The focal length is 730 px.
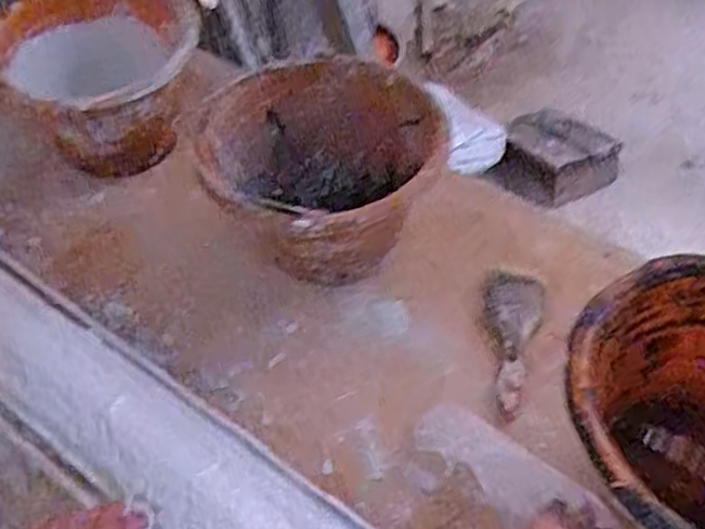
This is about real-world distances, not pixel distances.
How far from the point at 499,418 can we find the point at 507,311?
0.12 meters

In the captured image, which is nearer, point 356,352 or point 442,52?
point 356,352

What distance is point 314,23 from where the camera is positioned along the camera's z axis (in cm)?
165.3

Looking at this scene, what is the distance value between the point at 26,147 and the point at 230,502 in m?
0.55

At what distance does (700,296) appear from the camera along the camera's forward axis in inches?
24.17

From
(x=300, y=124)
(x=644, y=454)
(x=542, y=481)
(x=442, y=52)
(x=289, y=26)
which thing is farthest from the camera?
(x=442, y=52)

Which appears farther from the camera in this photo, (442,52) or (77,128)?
(442,52)

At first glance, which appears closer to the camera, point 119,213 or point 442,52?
point 119,213

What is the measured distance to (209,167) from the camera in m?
0.80

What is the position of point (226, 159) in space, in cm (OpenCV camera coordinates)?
(-13.6, -11.3, 79.0)

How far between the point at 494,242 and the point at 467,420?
0.25 m

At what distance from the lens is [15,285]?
0.78 m

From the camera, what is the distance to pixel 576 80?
2.12 meters

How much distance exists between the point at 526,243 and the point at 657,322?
0.851 ft

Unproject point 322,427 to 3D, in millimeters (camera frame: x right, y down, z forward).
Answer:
(-29, 157, 704)

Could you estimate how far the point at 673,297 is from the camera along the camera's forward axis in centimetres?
61.1

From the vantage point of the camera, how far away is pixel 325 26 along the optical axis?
169.8 cm

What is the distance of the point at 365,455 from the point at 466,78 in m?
1.69

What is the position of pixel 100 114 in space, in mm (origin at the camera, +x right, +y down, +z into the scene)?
(-281, -167, 808)

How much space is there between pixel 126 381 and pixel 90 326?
0.08 meters

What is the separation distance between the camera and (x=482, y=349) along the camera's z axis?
2.397ft

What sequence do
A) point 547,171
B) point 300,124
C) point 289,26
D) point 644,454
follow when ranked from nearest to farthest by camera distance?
point 644,454, point 300,124, point 289,26, point 547,171

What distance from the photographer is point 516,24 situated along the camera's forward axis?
2.26 meters
